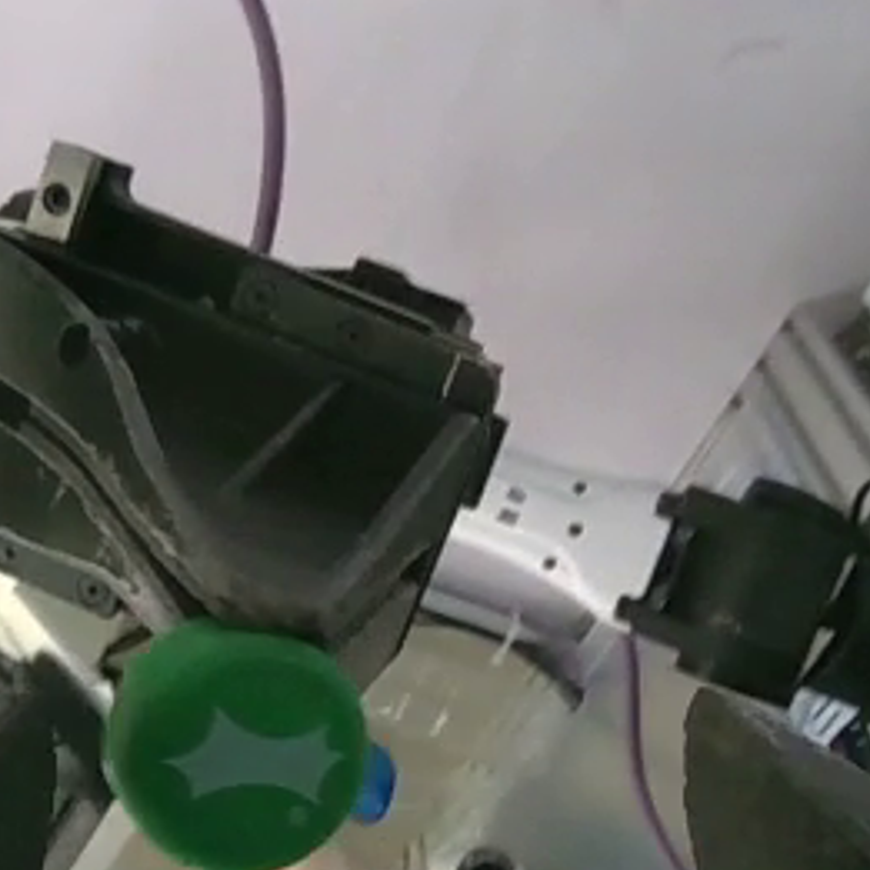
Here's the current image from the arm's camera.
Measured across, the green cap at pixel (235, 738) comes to 3.0cm.
